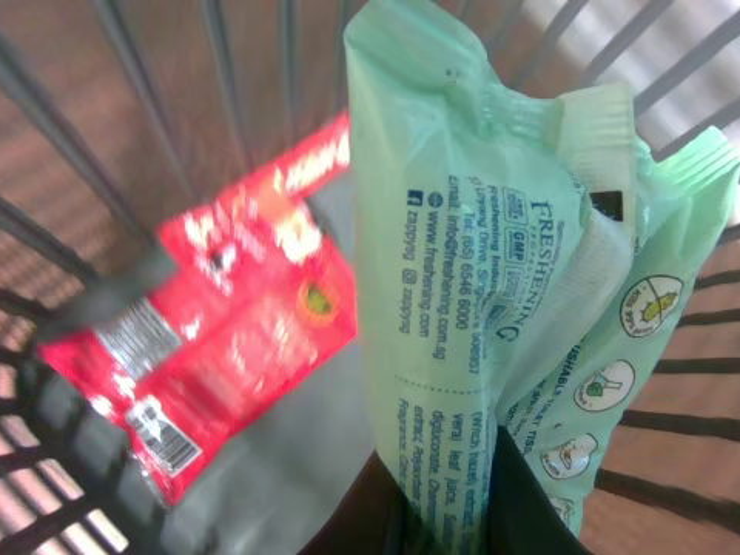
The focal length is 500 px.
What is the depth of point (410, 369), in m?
0.069
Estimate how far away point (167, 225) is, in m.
0.297
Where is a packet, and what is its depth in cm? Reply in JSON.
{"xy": [495, 259], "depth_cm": 7.0}
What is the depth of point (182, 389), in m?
0.277
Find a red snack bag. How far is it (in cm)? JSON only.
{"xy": [182, 367], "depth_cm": 27.8}
